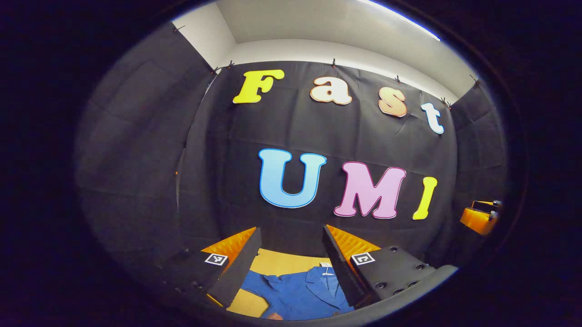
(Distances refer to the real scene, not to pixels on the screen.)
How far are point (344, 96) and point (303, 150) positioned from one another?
43.6cm

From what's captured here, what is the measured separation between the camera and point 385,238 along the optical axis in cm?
62.5

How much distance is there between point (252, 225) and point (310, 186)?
0.39m

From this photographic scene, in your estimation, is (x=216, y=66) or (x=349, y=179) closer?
(x=349, y=179)

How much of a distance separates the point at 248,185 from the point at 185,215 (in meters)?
0.48

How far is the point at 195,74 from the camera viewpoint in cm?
64.9

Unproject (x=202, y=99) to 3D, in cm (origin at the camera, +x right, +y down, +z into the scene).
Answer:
(-61.4, -52.3, 74.9)

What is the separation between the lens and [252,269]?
1.540 feet

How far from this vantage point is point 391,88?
25.96 inches

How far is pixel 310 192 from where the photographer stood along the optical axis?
67.7 cm

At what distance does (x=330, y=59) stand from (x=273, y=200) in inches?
44.97

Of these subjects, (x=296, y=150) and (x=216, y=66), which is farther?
(x=216, y=66)

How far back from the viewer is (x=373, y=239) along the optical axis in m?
0.63

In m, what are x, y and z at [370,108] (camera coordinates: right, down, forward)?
(0.441, -0.375, 0.674)

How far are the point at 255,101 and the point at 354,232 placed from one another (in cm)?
97.6

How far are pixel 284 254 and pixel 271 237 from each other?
133 mm

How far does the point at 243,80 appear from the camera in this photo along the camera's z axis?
0.75 metres

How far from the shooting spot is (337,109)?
2.265ft

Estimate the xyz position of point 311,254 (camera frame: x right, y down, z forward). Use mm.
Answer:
(107, 547, 661)

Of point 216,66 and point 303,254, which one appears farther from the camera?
point 216,66

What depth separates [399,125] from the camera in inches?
25.68
